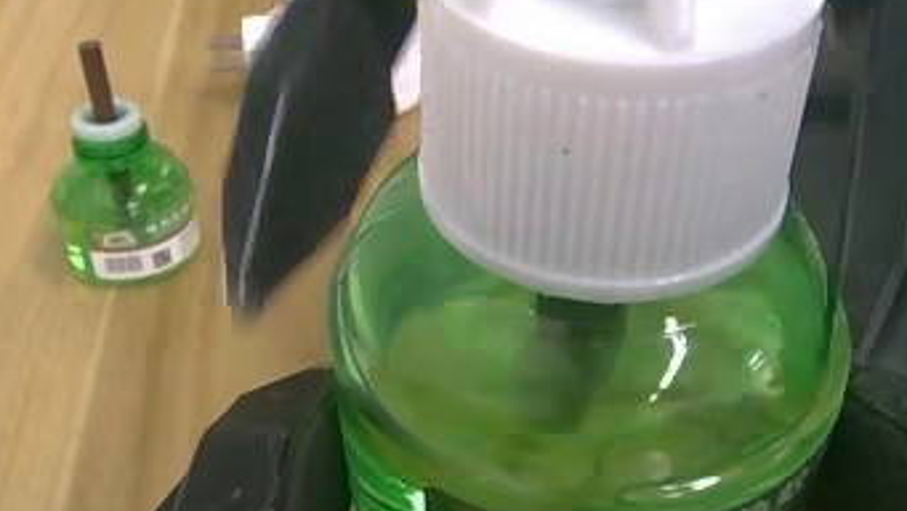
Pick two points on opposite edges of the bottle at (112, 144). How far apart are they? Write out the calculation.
Real size ≈ 7.1 cm
Endpoints: (95, 44), (136, 280)
Size in pixels = √((136 − 95)² + (280 − 44)²) = 240 px
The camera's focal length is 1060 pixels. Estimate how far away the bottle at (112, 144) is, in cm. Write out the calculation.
Distance = focal length × real size ÷ size in pixels = 1060 × 7.1 ÷ 240 = 31.4 cm
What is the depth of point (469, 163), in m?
0.07
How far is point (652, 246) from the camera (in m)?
0.07
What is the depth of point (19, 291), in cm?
32.7
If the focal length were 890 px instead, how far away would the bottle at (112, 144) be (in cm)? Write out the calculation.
Distance = focal length × real size ÷ size in pixels = 890 × 7.1 ÷ 240 = 26.3 cm
